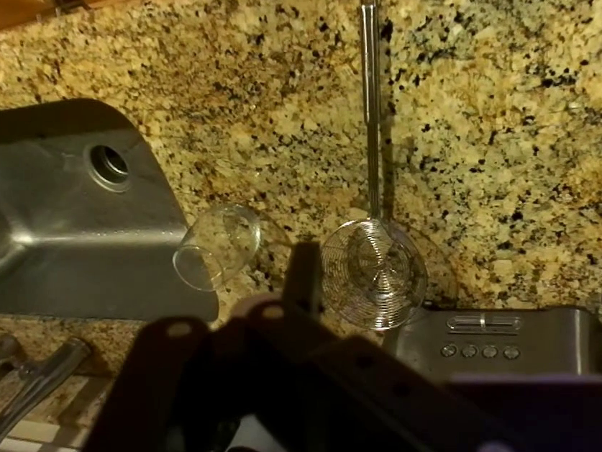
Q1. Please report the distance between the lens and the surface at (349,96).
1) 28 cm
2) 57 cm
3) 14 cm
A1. 2) 57 cm

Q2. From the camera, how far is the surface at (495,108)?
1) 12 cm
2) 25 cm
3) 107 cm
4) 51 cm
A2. 4) 51 cm

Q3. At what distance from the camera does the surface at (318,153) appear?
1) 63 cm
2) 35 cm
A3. 1) 63 cm

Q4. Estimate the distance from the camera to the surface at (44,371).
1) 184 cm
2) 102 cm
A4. 2) 102 cm

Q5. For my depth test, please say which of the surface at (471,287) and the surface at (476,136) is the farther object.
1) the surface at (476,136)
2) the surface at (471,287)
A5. 2) the surface at (471,287)

